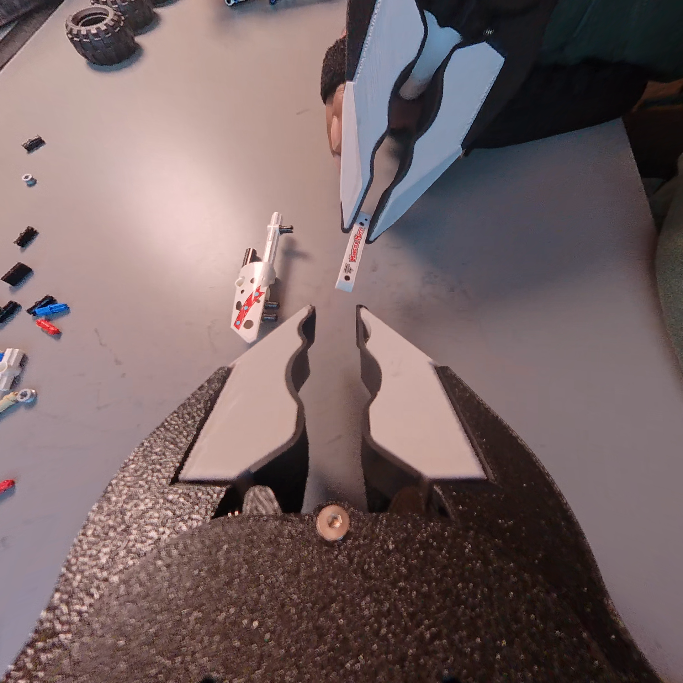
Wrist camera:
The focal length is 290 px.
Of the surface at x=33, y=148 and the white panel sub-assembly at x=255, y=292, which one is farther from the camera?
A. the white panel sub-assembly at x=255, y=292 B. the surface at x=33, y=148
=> B
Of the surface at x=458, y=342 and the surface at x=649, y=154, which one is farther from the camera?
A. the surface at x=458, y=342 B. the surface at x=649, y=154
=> B
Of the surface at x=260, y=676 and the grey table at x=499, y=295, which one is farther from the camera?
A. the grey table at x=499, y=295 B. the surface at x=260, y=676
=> A
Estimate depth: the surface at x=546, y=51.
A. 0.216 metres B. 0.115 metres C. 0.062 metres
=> A
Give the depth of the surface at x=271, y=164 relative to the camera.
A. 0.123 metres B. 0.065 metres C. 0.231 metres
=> C
